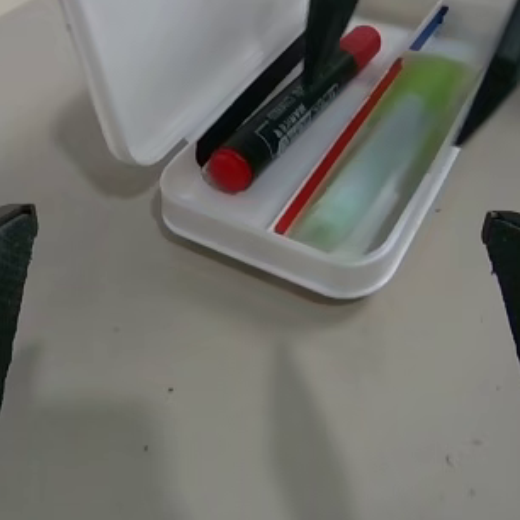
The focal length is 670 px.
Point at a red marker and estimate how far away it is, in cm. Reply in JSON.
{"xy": [264, 136], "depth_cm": 24.6}
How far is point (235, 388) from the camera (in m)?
0.187
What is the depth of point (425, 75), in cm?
28.5
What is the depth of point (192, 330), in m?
0.203
